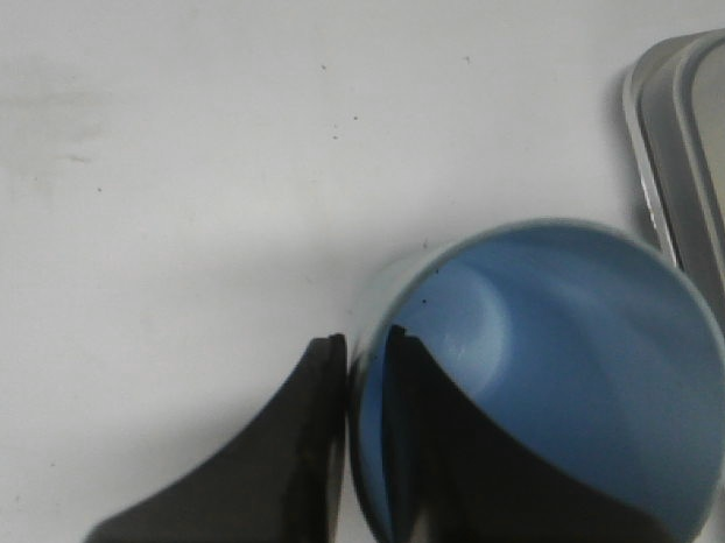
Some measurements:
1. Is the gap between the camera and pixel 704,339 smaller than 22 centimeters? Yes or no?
Yes
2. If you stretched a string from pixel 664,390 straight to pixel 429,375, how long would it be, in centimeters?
8.1 centimeters
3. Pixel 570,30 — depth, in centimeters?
20.1 centimeters
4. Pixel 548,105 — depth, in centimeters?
20.0 centimeters
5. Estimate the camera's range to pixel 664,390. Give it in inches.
5.8 inches
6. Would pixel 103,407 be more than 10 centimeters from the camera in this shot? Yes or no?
Yes
